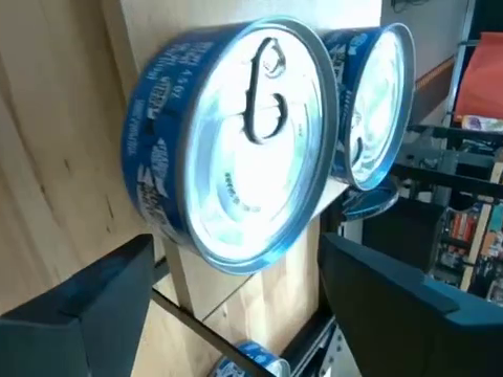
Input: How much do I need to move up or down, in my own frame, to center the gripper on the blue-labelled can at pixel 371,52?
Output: Up by 6.0 cm
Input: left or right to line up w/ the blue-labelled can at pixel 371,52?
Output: Right
